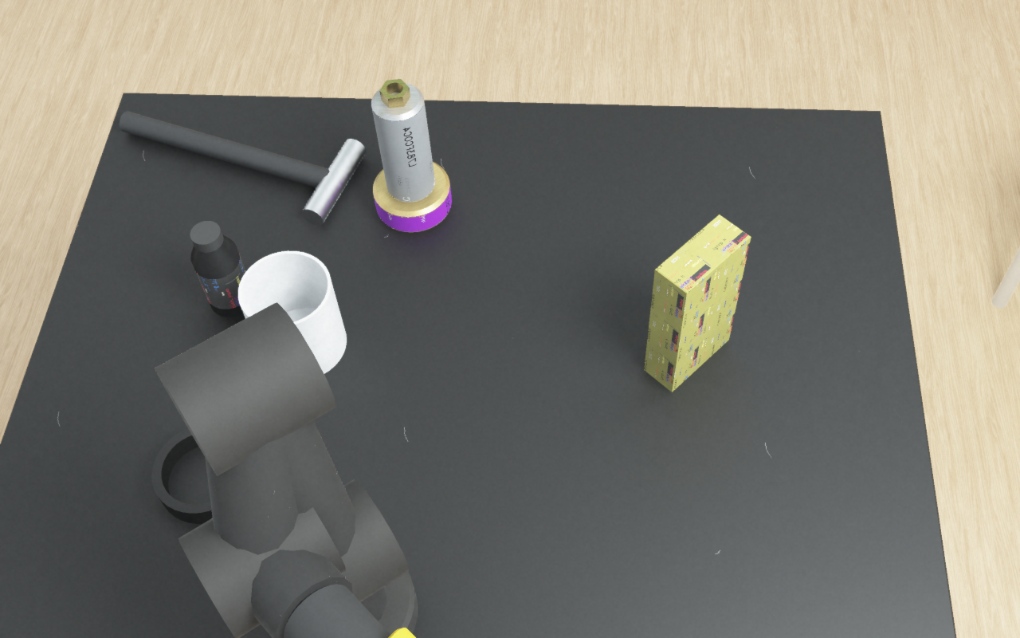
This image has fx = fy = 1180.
[INFO] estimated depth of the nut seen at column 393, row 88: 46 inches
[INFO] estimated depth of the surface at column 632, row 333: 48 inches
[INFO] estimated depth of the bottle seen at column 217, row 268: 46 inches
[INFO] estimated depth of the surface at column 395, row 546: 36 inches
[INFO] estimated depth of the surface at column 222, row 320: 49 inches
